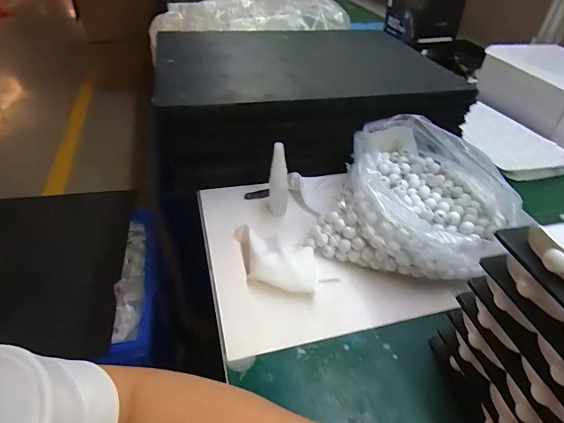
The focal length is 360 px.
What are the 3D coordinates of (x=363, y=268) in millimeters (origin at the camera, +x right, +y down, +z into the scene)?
(104, 73, 455)

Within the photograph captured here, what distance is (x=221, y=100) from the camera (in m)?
0.482

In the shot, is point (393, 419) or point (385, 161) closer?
point (393, 419)

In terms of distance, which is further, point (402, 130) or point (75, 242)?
point (75, 242)

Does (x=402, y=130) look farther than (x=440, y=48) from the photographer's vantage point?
No

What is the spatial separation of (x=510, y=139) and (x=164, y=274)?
3.163 feet

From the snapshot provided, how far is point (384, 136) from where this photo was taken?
0.563 m

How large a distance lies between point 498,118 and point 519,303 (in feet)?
2.228

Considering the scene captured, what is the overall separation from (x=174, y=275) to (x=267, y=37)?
730 mm

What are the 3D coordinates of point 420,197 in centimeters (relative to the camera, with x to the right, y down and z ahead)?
(18.8, -1.9, 48.8)

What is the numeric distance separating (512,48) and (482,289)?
0.852m

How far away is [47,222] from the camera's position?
2.974ft

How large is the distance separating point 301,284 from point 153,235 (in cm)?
70.4

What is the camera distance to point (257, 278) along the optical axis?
1.367 ft

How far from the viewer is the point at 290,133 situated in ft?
1.780

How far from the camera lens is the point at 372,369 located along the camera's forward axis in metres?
0.355

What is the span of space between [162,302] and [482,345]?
3.346 feet

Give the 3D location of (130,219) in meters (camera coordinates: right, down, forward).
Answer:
(-0.389, 0.020, 0.935)

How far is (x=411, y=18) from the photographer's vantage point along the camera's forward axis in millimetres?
1150

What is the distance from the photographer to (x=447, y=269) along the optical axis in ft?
1.363

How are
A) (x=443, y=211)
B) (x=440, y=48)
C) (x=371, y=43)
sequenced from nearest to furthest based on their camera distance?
(x=443, y=211)
(x=371, y=43)
(x=440, y=48)

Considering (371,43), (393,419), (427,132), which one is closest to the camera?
(393,419)

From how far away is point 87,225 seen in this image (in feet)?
3.019
